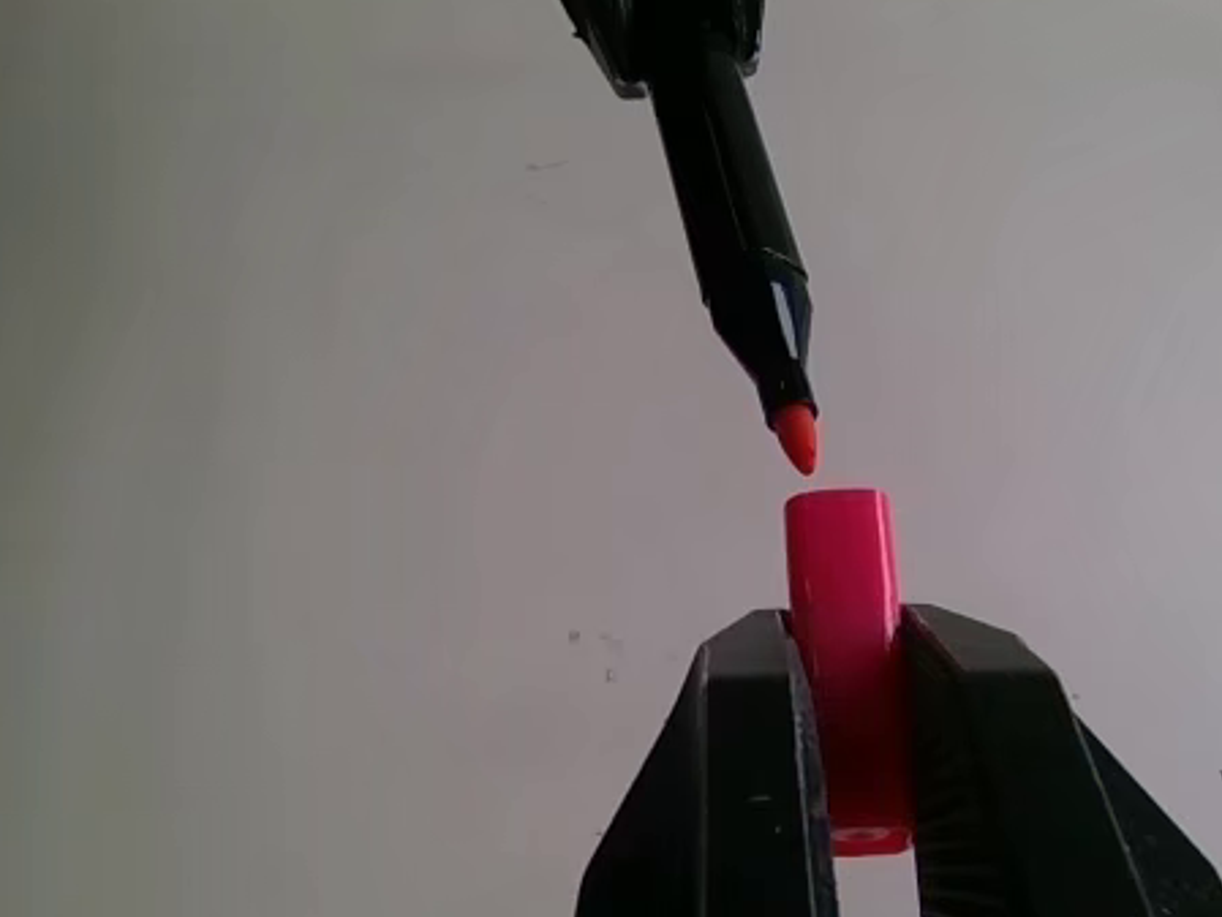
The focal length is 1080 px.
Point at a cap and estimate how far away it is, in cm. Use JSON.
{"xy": [842, 597], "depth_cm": 9.7}
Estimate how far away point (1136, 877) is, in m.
0.064
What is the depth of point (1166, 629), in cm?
22.1
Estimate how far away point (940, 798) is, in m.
0.081
